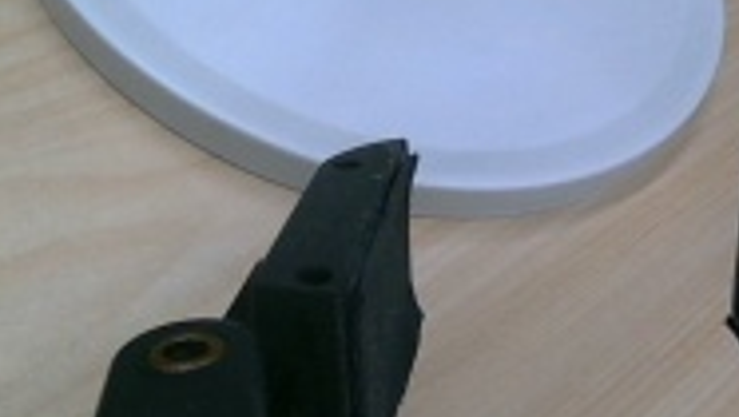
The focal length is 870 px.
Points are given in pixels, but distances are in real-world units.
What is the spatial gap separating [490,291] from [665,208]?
62 millimetres

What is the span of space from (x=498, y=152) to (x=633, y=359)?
0.198 ft

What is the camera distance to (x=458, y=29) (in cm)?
23.3

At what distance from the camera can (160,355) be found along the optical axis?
7.8 cm

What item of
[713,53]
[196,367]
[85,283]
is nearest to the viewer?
[196,367]

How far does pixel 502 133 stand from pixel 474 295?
43 mm

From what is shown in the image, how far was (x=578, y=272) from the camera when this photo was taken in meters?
0.211

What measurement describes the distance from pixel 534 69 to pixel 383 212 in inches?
5.90

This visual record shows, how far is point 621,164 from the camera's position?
0.718ft

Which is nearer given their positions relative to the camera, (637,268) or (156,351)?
(156,351)

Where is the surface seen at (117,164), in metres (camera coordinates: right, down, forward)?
(-0.054, -0.010, 0.201)

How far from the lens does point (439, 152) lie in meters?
0.208

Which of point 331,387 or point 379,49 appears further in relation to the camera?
point 379,49

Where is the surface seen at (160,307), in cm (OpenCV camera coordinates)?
(-4.1, 2.0, 18.5)

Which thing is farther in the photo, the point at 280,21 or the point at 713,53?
the point at 713,53

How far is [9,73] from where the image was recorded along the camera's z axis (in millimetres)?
208

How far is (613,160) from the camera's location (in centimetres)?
21.8

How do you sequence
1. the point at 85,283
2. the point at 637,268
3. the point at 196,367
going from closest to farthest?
the point at 196,367, the point at 85,283, the point at 637,268

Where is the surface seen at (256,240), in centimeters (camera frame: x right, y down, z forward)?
(-2.4, 0.7, 19.8)

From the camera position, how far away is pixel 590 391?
194 mm

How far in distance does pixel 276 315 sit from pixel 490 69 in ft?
0.526

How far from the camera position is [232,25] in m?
0.215

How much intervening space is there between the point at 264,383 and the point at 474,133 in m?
0.149
